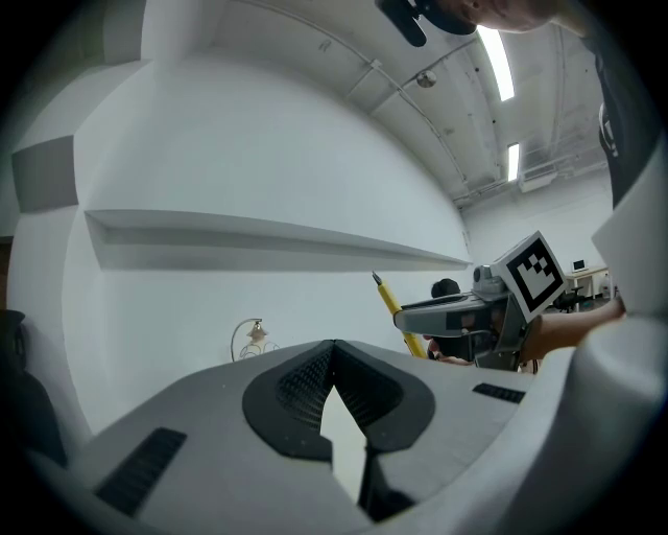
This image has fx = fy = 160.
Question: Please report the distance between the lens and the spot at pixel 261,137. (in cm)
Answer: 52.6 cm.

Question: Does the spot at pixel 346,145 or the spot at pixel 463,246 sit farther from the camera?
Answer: the spot at pixel 463,246

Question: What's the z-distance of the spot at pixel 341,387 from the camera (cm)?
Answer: Its depth is about 9.1 cm.

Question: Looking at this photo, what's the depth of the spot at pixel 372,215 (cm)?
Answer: It's about 83.4 cm away.

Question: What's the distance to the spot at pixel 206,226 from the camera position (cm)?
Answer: 45.2 cm.

